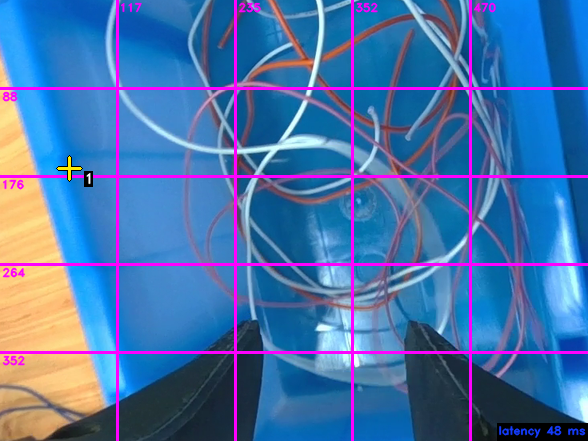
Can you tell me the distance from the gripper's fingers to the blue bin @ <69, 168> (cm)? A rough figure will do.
10 centimetres
